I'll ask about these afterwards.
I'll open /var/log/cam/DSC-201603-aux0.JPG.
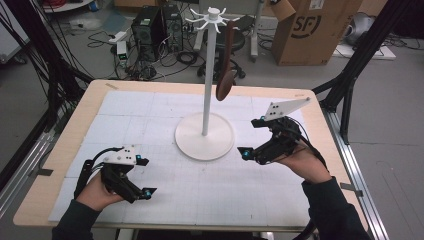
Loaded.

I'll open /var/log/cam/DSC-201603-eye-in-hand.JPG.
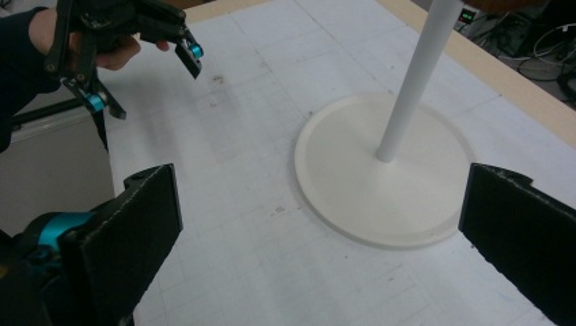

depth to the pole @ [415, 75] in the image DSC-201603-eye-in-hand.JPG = 24.9 cm
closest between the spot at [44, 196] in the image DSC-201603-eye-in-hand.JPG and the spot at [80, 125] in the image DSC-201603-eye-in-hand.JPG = The spot at [44, 196] in the image DSC-201603-eye-in-hand.JPG
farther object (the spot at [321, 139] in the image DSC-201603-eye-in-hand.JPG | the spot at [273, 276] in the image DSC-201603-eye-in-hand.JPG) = The spot at [321, 139] in the image DSC-201603-eye-in-hand.JPG
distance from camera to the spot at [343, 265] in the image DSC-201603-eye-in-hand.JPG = 28.1 cm
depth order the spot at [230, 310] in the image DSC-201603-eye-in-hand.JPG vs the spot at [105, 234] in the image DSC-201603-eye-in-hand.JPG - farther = The spot at [230, 310] in the image DSC-201603-eye-in-hand.JPG
